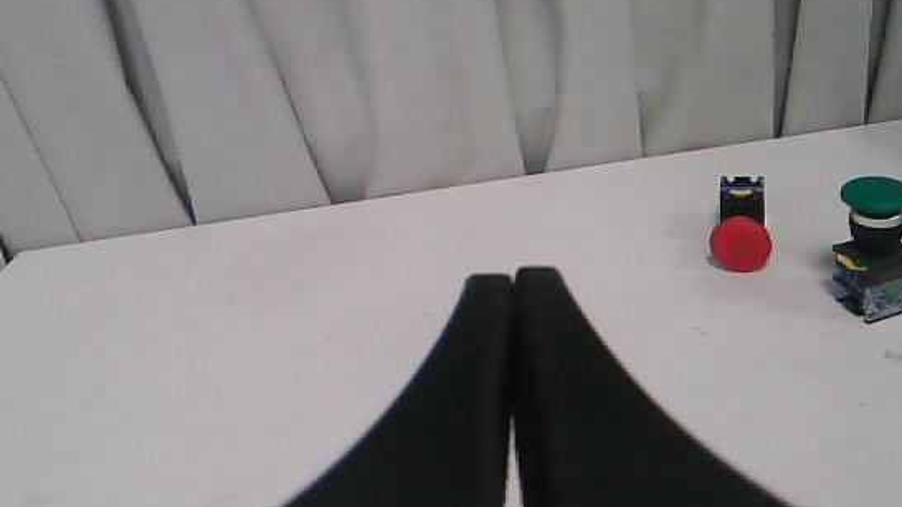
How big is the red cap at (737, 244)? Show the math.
Actual span ≈ 3.8 cm
Endpoints: (709, 244), (770, 244)
Apparent span = 770 − 709 = 61 px
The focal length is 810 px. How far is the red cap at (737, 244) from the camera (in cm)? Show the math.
Distance from the camera = focal length × actual span ÷ apparent span = 810 × 3.8 ÷ 61 = 50.5 cm
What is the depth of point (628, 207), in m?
0.628
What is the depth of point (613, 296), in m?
0.515
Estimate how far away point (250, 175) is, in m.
0.652
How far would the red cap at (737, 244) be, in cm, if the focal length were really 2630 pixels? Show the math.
Distance from the camera = focal length × actual span ÷ apparent span = 2630 × 3.8 ÷ 61 = 163.8 cm
